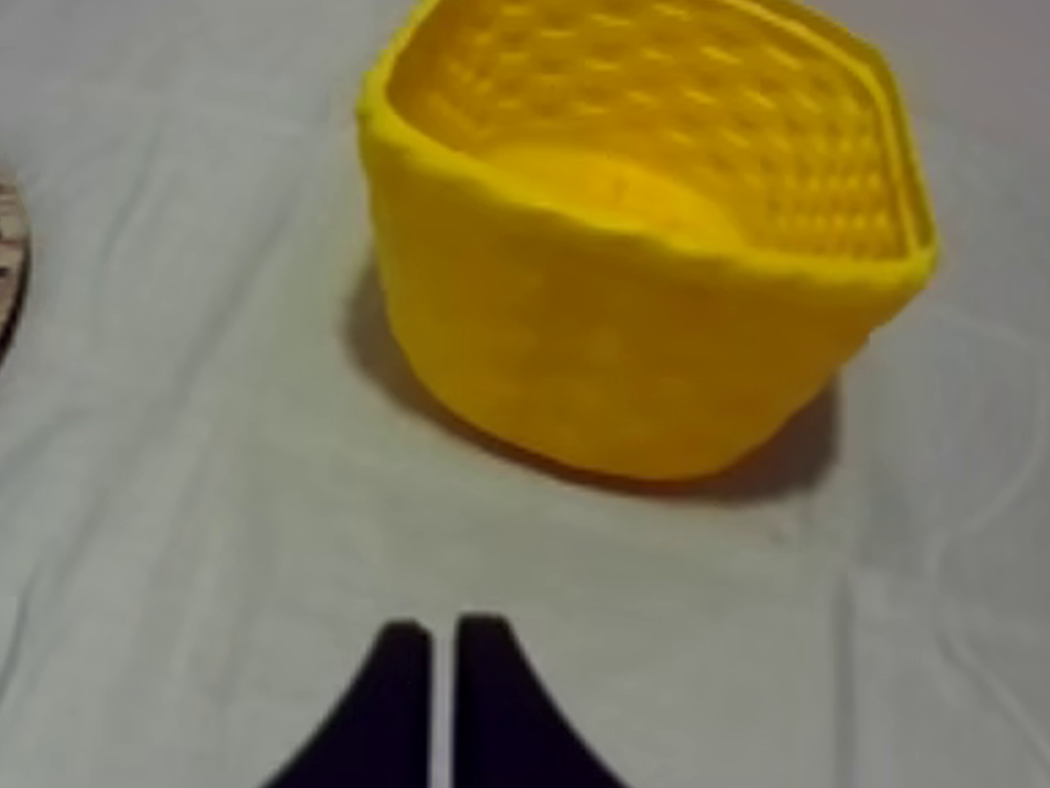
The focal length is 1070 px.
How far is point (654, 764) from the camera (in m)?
0.286
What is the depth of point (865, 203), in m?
0.366
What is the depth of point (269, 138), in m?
0.452
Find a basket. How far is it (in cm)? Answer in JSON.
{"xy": [698, 299], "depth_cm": 27.4}
